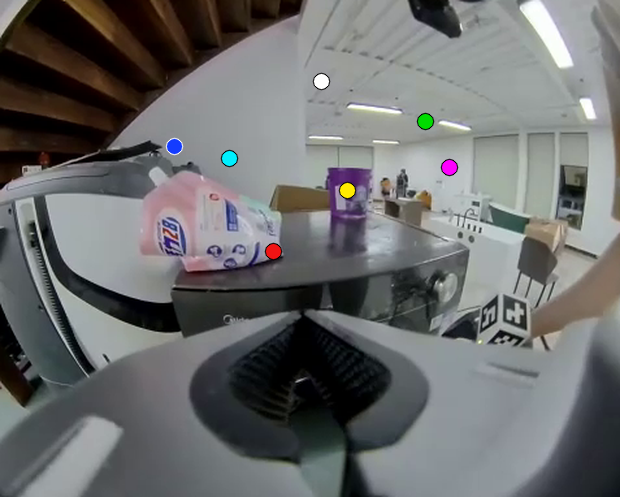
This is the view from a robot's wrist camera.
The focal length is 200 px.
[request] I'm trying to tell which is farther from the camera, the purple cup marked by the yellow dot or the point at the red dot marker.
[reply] The purple cup marked by the yellow dot
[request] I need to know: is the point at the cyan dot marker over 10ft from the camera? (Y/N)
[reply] N
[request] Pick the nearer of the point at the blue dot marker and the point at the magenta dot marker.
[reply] The point at the blue dot marker
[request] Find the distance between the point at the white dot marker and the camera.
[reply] 8.1ft
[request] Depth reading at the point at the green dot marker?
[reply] 13.4ft
